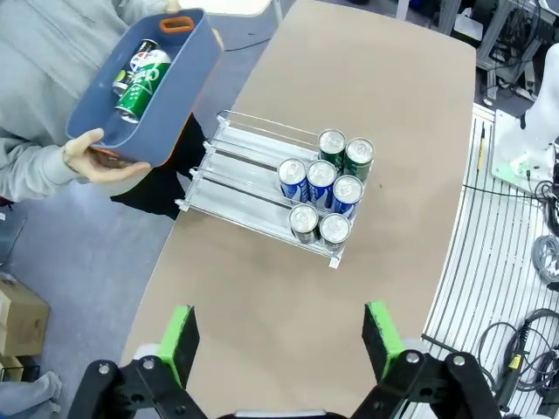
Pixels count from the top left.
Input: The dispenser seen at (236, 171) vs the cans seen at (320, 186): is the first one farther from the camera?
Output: Yes.
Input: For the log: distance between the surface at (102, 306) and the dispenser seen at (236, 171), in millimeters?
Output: 1419 millimeters.
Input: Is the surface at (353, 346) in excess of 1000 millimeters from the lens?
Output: No.
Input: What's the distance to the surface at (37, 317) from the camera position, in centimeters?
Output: 148.3 centimeters.
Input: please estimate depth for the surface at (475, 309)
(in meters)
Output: 0.681 meters.
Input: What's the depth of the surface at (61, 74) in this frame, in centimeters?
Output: 40.6 centimeters.
